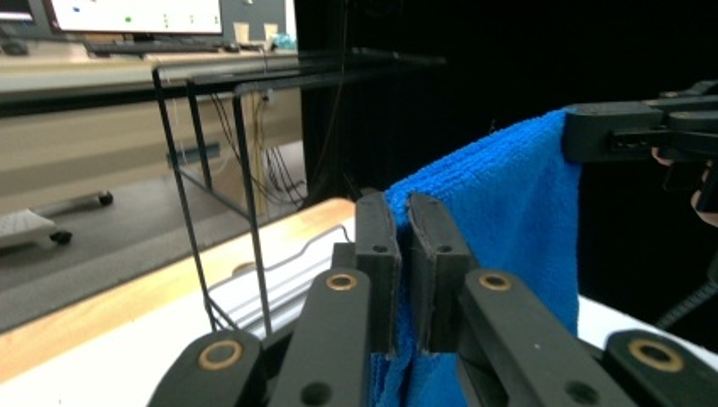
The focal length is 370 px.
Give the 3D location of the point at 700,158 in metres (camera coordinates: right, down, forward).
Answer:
(0.155, -0.021, 0.166)

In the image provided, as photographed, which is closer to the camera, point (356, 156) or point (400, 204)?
point (400, 204)

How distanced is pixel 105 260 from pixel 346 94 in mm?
1142

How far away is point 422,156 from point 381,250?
141.1cm

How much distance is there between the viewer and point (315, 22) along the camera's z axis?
4.402 ft

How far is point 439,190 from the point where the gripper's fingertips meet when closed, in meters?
0.016

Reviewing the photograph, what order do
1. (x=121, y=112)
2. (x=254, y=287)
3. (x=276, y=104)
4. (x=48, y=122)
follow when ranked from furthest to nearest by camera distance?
(x=276, y=104) → (x=121, y=112) → (x=48, y=122) → (x=254, y=287)

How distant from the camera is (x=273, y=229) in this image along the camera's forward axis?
1.898 ft

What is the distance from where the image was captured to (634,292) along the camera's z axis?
3.379 feet

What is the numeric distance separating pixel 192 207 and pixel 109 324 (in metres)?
1.523

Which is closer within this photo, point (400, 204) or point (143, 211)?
point (400, 204)

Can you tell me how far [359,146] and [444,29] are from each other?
581 mm

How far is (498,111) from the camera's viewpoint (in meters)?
1.183

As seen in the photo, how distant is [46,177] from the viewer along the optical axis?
1.133m

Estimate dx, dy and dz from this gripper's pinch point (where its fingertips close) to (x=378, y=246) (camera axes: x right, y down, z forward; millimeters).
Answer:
(-6, 8, -30)

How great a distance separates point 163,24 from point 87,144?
0.624m

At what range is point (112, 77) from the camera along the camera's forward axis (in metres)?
1.119

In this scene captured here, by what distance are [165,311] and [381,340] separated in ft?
1.296

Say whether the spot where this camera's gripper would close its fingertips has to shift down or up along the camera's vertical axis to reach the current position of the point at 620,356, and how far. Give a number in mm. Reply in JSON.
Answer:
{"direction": "down", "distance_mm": 20}

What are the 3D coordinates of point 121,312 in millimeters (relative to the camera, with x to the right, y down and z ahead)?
(-273, 125, 417)

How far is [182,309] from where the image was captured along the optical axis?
15.91 inches

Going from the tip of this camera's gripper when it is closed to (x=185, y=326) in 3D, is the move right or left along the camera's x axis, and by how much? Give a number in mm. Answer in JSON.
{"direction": "left", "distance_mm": 193}

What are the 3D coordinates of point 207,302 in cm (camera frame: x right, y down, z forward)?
(-14.5, 9.4, 34.8)

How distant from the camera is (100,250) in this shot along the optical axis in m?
1.476

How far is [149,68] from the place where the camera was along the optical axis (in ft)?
3.905

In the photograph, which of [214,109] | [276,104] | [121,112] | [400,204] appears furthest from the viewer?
[276,104]
